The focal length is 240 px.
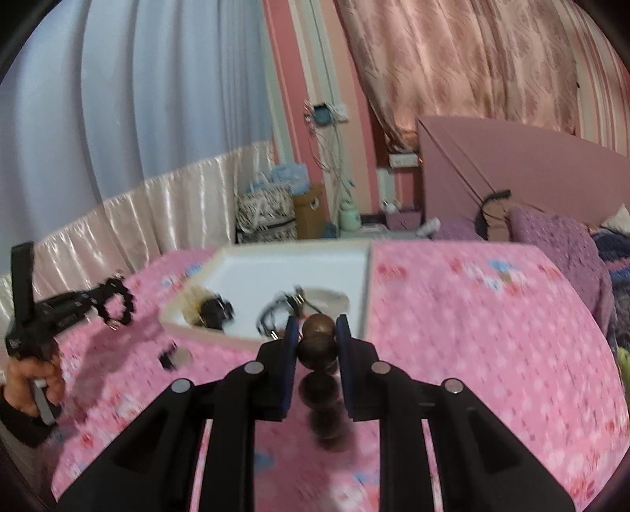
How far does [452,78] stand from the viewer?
79.4 cm

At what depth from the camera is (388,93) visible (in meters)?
0.937

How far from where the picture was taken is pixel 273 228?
39.89 inches

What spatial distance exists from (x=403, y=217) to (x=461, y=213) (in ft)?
1.015

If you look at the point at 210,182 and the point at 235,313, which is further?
the point at 210,182

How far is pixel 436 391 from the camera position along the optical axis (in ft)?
0.204

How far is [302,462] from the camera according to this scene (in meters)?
0.164

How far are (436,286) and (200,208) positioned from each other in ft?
2.633

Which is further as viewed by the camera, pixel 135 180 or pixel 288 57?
pixel 288 57

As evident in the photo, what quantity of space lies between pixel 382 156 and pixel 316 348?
1.240 m

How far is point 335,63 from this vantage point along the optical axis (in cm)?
93.6

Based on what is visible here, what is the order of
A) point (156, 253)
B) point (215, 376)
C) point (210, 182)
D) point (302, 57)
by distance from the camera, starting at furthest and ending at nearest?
point (302, 57) > point (210, 182) > point (156, 253) > point (215, 376)

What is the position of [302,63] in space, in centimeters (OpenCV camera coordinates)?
(-7.1, -102.7, 97.4)

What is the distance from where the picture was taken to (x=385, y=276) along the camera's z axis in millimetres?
384

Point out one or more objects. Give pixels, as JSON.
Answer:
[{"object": "dark bead bracelet", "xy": [316, 346]}]

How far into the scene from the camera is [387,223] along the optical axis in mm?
1234

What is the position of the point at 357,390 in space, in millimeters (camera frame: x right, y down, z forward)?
(13, 41, 67)

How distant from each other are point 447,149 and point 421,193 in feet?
0.927
